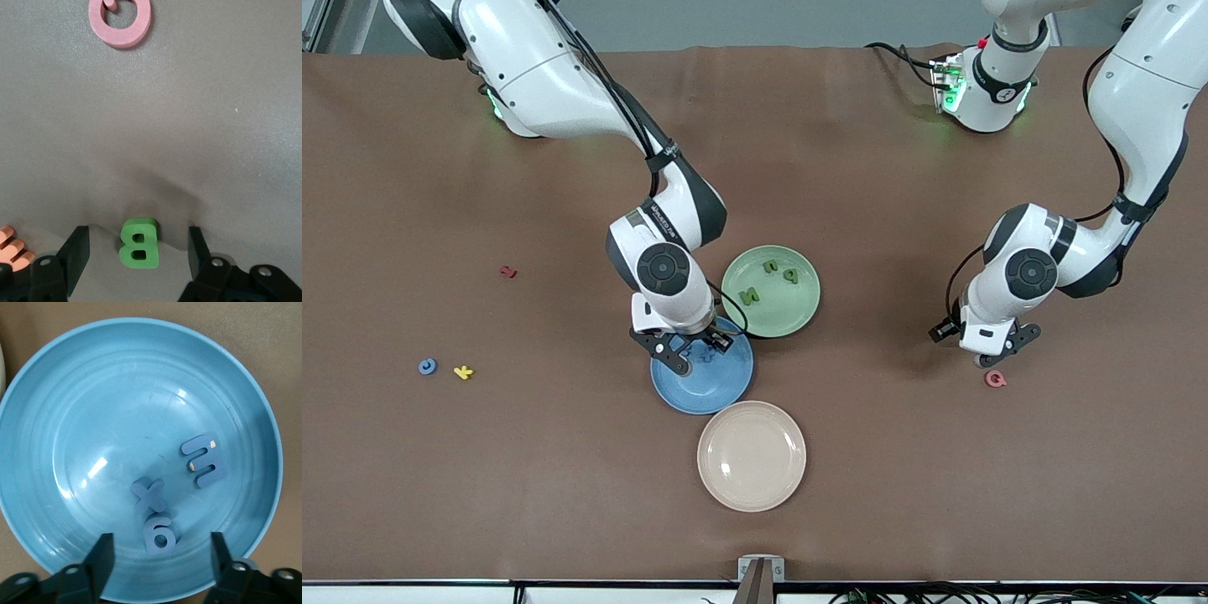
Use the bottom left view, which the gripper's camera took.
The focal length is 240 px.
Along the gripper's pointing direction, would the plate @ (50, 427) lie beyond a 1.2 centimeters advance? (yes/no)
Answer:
yes
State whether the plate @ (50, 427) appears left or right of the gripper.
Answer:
left
